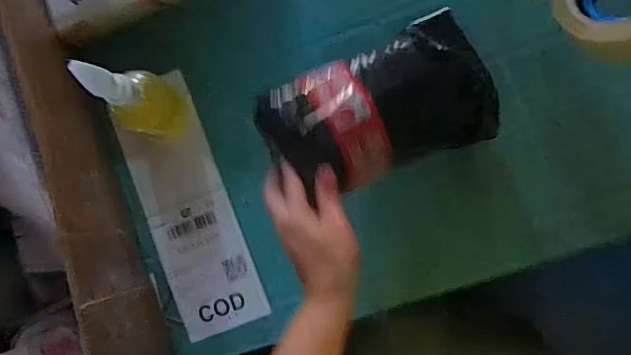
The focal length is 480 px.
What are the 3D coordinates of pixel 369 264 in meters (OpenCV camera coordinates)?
(0.056, 0.092, 0.515)

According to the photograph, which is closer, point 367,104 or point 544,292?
point 367,104

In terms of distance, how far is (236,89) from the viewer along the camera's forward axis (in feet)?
1.804

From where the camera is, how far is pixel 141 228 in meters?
0.549

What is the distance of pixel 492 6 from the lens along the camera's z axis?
1.713 feet

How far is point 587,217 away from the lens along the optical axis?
503 mm

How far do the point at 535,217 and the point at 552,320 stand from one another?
10.9cm

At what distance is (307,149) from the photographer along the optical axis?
1.343 ft

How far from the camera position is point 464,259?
52.5 cm

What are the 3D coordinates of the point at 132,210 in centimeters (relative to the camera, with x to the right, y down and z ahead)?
(-21.2, 3.8, 54.7)

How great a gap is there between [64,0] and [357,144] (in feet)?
1.185

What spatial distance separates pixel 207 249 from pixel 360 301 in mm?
178

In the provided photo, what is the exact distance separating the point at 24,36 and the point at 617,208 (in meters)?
0.599

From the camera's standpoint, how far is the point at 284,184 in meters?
0.416

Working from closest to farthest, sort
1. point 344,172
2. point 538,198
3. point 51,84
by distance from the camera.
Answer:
point 344,172
point 51,84
point 538,198

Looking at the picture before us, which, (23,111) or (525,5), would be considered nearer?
(23,111)

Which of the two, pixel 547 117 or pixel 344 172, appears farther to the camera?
pixel 547 117

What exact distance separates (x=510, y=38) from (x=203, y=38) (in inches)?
13.09

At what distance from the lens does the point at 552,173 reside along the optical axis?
0.514 m

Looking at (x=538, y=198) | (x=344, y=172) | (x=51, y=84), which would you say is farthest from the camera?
(x=538, y=198)

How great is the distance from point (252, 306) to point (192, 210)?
0.127 metres

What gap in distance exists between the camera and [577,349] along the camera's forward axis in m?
0.502

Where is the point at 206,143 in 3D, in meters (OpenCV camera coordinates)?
(-0.127, -0.039, 0.552)
